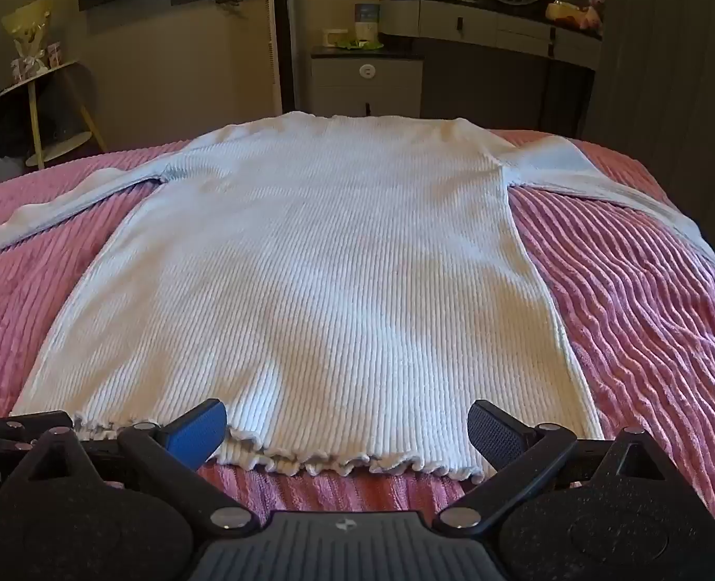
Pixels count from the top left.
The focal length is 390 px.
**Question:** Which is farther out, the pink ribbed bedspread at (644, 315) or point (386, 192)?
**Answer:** point (386, 192)

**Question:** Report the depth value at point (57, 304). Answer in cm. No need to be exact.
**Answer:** 26 centimeters.

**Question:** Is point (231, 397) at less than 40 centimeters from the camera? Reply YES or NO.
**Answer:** YES

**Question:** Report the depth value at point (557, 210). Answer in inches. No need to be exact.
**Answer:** That's 14 inches.

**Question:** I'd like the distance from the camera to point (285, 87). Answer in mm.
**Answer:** It's roughly 1378 millimeters from the lens.

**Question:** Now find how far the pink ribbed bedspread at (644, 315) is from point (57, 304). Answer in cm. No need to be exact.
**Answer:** About 50 centimeters, straight-line.

